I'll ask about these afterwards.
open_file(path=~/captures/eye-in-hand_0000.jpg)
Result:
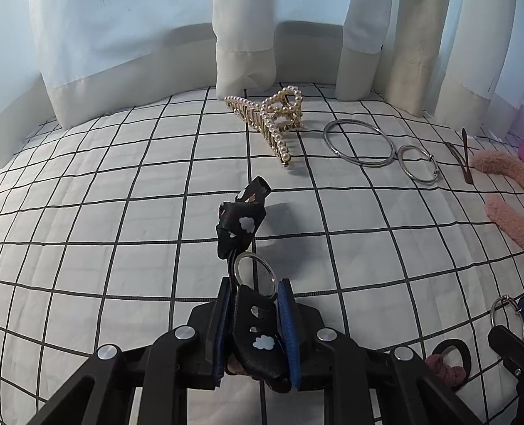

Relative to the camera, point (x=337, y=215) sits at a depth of 17 cm.
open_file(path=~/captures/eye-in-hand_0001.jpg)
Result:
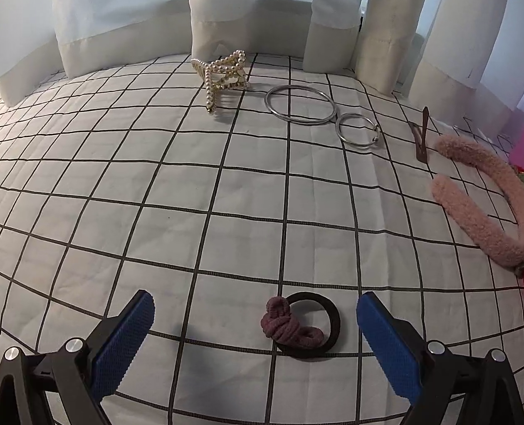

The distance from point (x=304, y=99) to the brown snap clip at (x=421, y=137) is 13 cm.
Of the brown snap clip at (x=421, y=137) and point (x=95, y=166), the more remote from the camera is the brown snap clip at (x=421, y=137).
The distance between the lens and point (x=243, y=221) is 15 cm.
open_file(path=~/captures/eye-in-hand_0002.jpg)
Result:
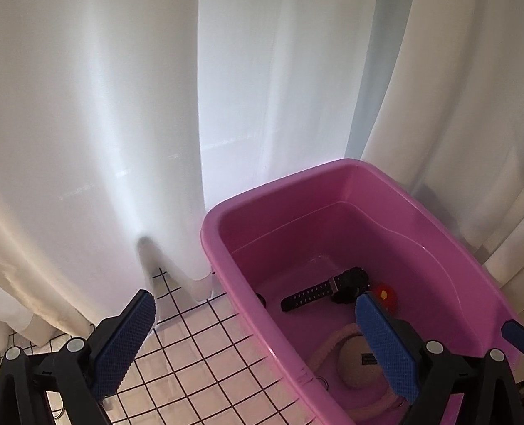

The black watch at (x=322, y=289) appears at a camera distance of 34 cm.
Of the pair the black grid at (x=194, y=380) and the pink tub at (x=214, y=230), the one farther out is the black grid.
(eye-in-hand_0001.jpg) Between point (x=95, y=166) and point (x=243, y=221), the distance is 13 cm.
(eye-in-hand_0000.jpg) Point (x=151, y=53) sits 23 cm from the camera.
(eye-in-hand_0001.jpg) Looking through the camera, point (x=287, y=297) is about 12 cm away.
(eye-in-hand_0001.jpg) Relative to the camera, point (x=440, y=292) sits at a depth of 13 cm.
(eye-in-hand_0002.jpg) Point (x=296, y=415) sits 25 cm from the camera.
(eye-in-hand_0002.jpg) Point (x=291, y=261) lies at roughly 39 cm from the camera.
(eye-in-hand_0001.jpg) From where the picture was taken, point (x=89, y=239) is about 14 cm away.
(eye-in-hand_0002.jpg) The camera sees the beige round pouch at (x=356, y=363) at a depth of 27 cm.
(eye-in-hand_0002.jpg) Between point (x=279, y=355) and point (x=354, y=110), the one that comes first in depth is point (x=279, y=355).
